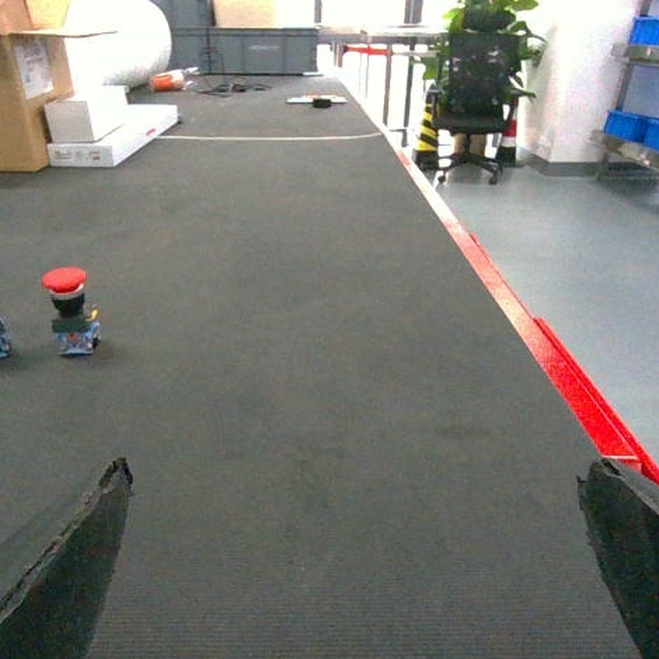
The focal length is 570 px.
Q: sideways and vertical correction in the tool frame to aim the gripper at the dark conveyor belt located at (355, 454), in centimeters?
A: right by 2.8, down by 21.1
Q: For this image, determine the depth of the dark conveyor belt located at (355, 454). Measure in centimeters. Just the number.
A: 42.3
